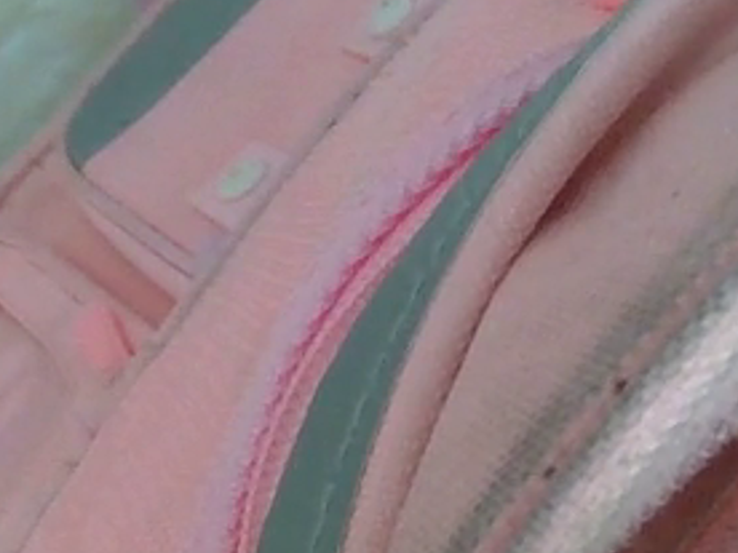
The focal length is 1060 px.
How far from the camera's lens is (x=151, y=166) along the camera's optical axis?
32.9 cm

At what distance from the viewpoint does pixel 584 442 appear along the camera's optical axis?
0.221ft

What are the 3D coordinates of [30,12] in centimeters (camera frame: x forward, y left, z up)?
(42.5, 13.3, 10.3)

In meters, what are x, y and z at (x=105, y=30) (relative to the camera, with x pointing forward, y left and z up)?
(0.418, 0.102, 0.094)

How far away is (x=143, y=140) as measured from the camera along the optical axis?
33.6cm

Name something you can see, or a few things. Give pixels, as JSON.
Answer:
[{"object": "grey strip", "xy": [332, 436]}]

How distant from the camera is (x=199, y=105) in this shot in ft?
1.101

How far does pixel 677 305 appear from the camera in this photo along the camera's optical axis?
0.229 ft

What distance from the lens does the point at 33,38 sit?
421 millimetres

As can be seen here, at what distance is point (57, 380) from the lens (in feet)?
1.014

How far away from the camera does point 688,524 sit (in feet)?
0.264
